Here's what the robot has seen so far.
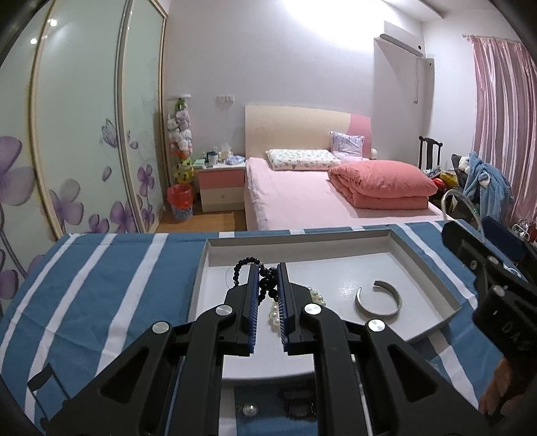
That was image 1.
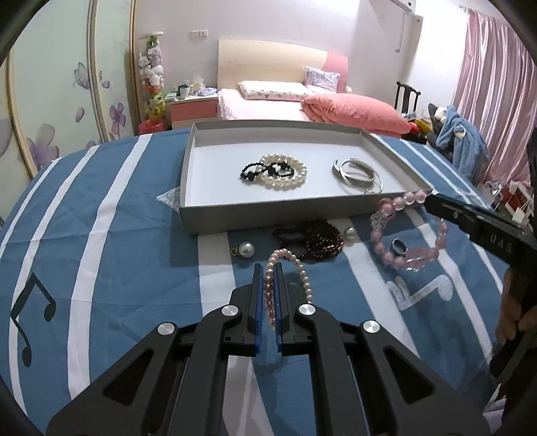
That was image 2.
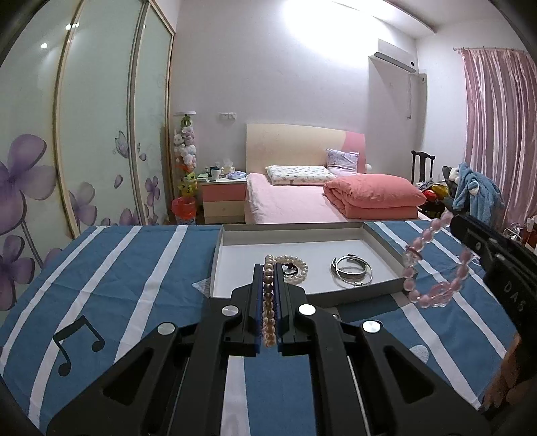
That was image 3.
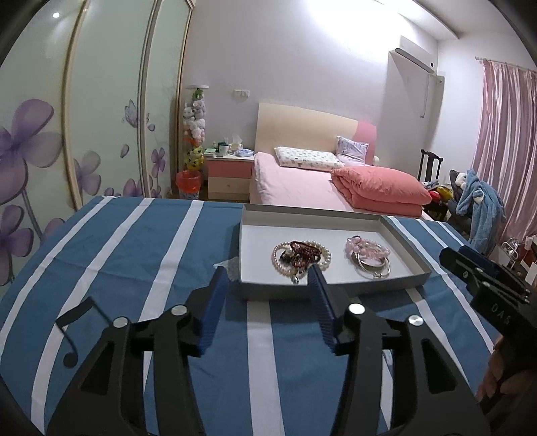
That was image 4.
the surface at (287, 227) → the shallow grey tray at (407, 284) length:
0.8 ft.
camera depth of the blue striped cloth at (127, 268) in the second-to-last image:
1.0 ft.
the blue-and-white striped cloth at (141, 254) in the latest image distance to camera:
0.9 ft.
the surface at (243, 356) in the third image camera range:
0.6 ft.
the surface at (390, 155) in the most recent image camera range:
7.9 ft.
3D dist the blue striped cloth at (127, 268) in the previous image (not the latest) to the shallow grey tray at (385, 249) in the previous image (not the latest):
1.6 ft.
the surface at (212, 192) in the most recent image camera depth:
6.7 ft.
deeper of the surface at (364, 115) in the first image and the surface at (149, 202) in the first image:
The surface at (364, 115) in the first image.
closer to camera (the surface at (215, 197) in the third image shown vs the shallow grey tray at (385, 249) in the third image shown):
The shallow grey tray at (385, 249) in the third image shown.
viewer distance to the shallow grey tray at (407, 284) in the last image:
0.9 ft.
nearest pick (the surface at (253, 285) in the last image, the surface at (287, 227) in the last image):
The surface at (253, 285) in the last image.
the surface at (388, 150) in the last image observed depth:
7.7 ft.
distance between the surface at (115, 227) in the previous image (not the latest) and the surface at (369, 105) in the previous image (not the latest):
9.3 ft.
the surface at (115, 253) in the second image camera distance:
0.5 ft.
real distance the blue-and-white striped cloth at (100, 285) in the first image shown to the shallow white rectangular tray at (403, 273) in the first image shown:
1.6 ft.
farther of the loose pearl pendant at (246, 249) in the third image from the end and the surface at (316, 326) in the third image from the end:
The loose pearl pendant at (246, 249) in the third image from the end.
